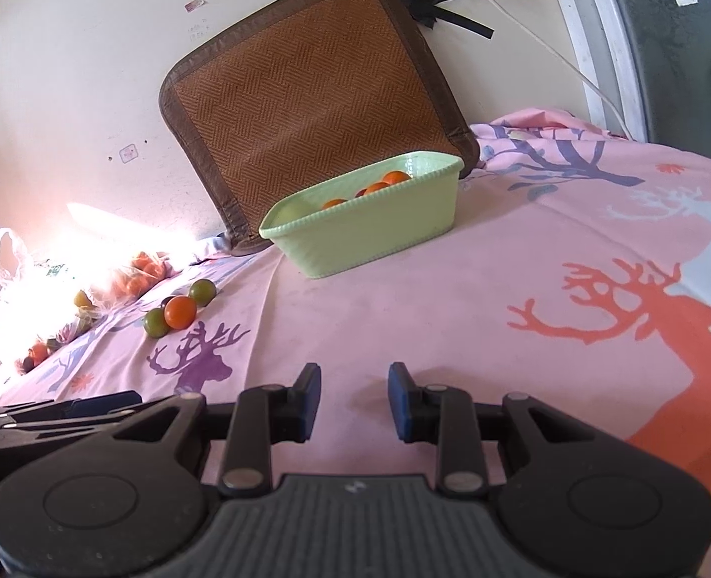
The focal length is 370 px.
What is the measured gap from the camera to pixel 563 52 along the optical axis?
45.2cm

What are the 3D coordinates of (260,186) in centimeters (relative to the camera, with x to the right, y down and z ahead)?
(-14.1, -15.2, 52.9)

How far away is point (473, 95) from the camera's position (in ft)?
1.614

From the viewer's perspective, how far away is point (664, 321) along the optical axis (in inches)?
5.08

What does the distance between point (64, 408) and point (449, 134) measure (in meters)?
0.542

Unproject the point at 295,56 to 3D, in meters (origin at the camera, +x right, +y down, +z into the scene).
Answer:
(-0.084, -0.324, 0.443)

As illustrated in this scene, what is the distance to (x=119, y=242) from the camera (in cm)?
56.8

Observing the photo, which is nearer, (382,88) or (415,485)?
(415,485)

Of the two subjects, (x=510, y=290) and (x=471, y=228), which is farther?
(x=471, y=228)

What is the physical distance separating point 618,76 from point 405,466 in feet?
1.995

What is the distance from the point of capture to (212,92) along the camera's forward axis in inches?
18.04

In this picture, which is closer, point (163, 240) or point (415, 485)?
point (415, 485)

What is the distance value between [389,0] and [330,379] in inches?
19.96

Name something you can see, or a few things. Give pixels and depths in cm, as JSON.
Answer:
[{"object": "orange tomato", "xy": [180, 312], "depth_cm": 31.0}]

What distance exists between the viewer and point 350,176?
0.417 m

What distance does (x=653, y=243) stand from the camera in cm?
17.5

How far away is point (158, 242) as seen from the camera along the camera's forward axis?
1.884 feet

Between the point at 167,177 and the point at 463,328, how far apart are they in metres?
0.532
